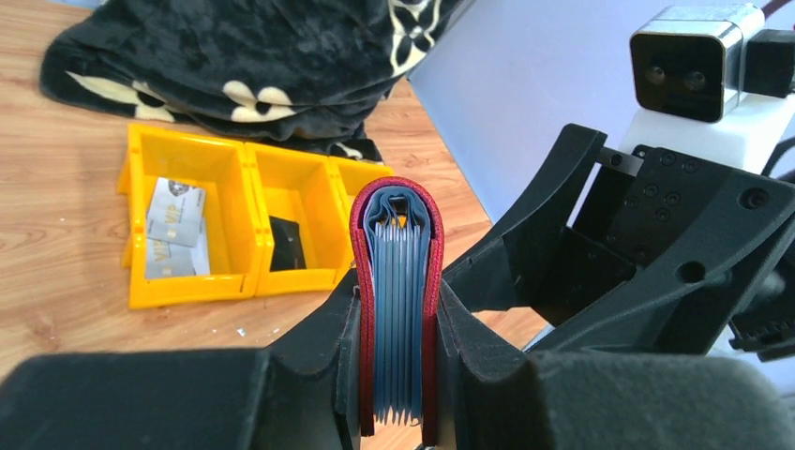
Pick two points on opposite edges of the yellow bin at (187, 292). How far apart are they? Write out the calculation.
True size ≈ 19.2 cm
Opposite edges: (235, 299), (261, 145)
Size in the image = √((261 − 235)² + (299 − 145)²) = 156 px
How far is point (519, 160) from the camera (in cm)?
94.7
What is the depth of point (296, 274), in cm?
48.2
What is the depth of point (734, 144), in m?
0.163
